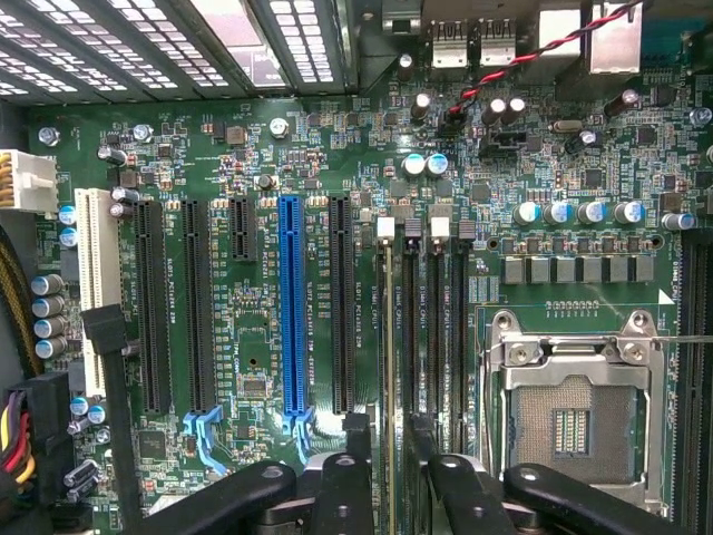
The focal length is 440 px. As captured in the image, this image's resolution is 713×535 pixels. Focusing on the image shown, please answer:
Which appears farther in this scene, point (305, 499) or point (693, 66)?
point (693, 66)

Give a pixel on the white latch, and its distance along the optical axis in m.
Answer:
(387,229), 0.163 m

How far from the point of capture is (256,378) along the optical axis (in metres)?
0.190

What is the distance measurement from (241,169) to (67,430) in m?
0.133

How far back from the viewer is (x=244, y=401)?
19.1cm

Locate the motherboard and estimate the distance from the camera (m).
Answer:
(224, 146), 0.185 m

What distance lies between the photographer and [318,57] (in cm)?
14.7

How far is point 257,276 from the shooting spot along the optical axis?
0.188 meters

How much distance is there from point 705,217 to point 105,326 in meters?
0.243

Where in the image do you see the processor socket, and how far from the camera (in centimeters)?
(574,418), 18.3 centimeters

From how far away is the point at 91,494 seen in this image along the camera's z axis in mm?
198

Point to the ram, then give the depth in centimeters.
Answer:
(387, 336), 18.2 centimeters

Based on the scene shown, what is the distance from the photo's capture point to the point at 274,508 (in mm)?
85

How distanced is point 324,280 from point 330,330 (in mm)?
22

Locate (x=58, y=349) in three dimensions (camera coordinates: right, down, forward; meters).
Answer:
(-0.130, 0.033, 0.189)

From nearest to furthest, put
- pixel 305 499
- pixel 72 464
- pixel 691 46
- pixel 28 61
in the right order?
pixel 305 499 < pixel 28 61 < pixel 691 46 < pixel 72 464

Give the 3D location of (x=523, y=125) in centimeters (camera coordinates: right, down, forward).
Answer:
(6.9, -6.0, 17.8)

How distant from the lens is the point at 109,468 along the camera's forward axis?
0.197 meters

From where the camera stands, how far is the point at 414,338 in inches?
7.19

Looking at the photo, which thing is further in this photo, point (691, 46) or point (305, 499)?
point (691, 46)

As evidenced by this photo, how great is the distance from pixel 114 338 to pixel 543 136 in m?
0.191
